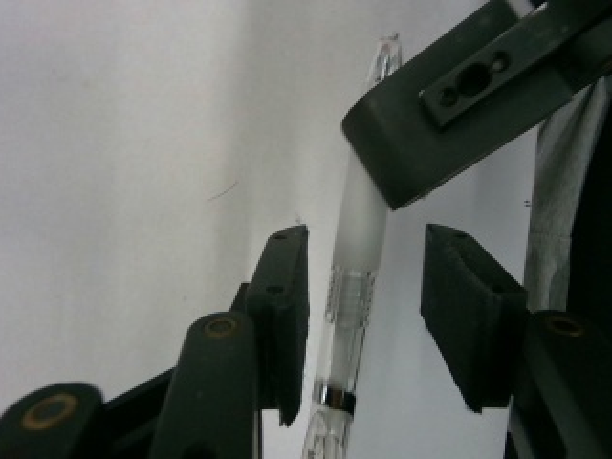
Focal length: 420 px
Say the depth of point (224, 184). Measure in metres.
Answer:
About 0.171 metres
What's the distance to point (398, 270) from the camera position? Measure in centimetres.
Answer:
About 17.4 centimetres
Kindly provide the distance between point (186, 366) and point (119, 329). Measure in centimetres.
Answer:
About 12.5 centimetres
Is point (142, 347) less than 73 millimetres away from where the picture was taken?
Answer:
No
